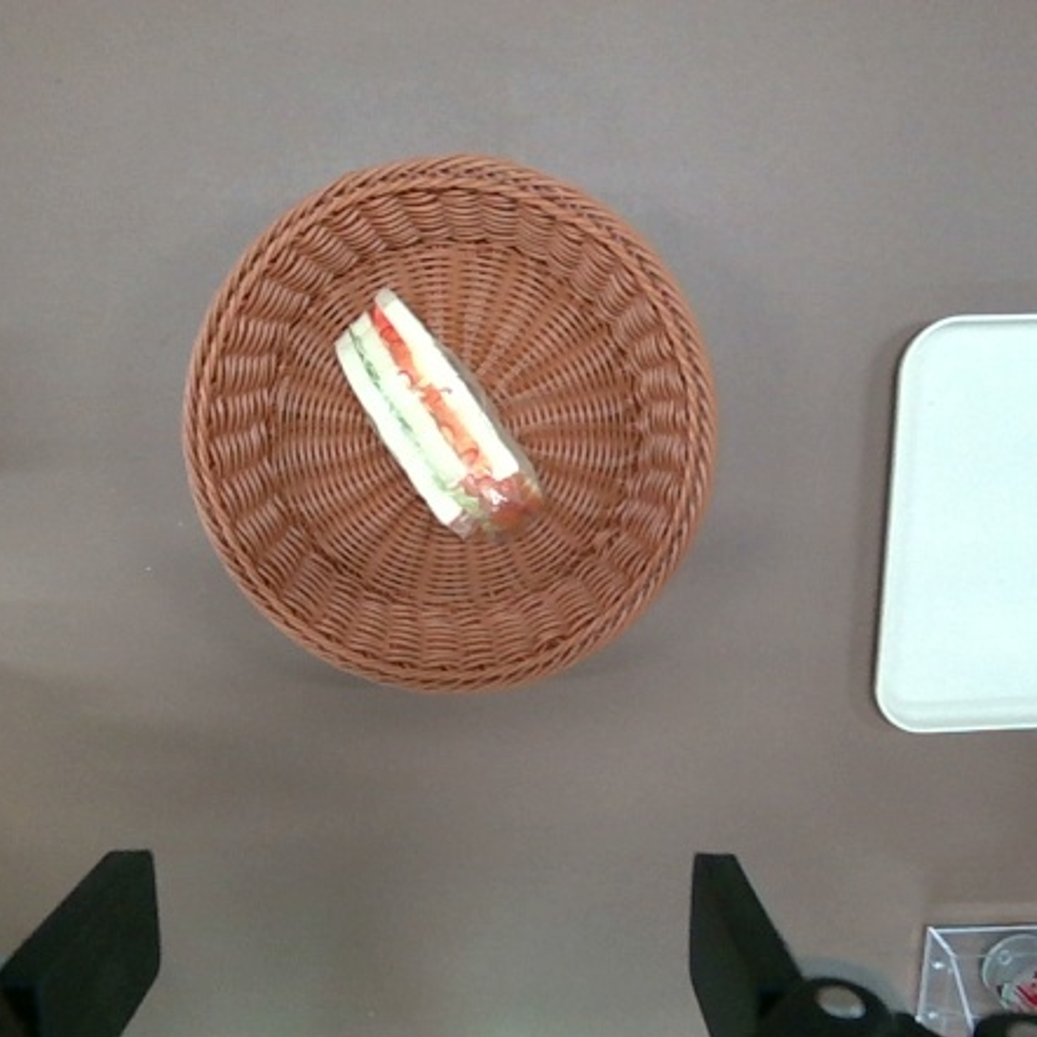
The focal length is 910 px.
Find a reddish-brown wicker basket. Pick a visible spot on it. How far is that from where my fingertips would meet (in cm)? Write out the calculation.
Where the fingertips would meet: at (431, 867), depth ≈ 16.3 cm
Reddish-brown wicker basket: at (517, 268), depth ≈ 51.9 cm
Ahead = object depth - fingertip depth = 51.9 - 16.3 = 35.6 cm
Right of the fingertips ≈ 2.2 cm
Down from the fingertips ≈ -22.8 cm
Straight-line distance = √(ahead² + right² + down²) = √(35.6² + 2.2² + (-22.8)²) = 42.3 cm
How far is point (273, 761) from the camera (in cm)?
60.3
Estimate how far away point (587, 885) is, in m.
0.630
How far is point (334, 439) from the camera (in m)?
0.543
